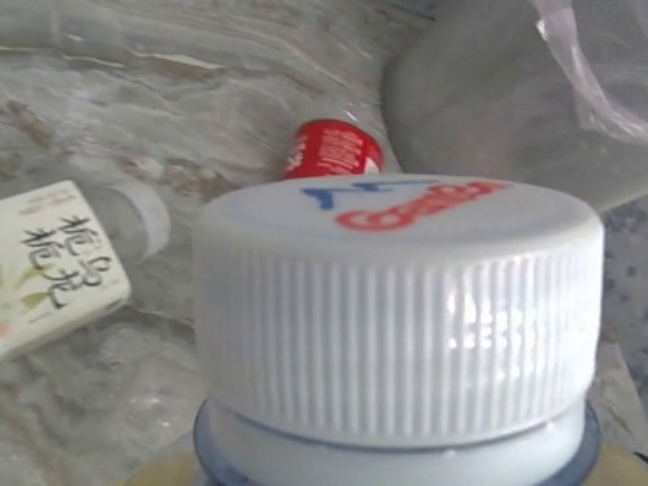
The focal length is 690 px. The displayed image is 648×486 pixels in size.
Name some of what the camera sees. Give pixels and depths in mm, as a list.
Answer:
- white cap (398, 305): 61 mm

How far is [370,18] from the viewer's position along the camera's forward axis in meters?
0.641

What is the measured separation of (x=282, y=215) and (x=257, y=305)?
0.036 feet

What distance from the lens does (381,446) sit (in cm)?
6.3

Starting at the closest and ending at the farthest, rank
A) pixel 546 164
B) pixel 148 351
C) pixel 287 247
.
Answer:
pixel 287 247 < pixel 148 351 < pixel 546 164

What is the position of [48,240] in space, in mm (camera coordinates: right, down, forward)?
(-118, -1, 308)

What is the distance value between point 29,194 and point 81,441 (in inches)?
4.61

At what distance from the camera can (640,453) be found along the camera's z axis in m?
0.636

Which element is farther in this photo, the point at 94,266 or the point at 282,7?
the point at 282,7

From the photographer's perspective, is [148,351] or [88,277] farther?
[148,351]

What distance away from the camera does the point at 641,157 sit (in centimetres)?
44.8

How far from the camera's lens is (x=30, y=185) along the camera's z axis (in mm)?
364

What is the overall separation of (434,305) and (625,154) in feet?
1.446

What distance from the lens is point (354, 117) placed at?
0.567 m

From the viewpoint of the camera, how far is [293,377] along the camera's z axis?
6.4cm

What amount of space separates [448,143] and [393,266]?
1.621 ft

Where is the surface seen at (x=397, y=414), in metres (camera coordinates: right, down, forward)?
(0.007, 0.016, 0.062)

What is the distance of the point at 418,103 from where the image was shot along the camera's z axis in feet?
1.842
